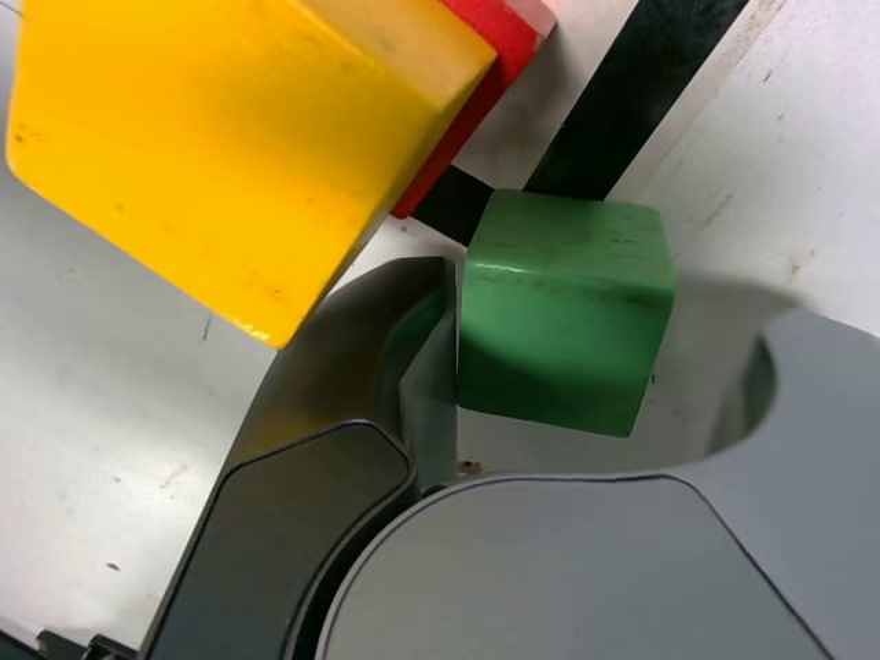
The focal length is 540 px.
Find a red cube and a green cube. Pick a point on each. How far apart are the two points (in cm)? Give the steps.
Red cube: pixel (502, 41), depth ~ 7.9 cm
Green cube: pixel (564, 316), depth ~ 9.7 cm
Gap across the image ~ 4.2 cm
Depth gap = 9.7 - 7.9 = 1.8 cm
Straight-line distance = sqrt(gap across the image**2 + depth gap**2) = sqrt(4.2**2 + 1.8**2) = 4.6 cm
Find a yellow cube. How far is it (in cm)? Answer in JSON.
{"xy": [235, 138], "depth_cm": 5.6}
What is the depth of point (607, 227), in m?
0.111
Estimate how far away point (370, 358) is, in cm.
8.5
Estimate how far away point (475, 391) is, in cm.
11.0
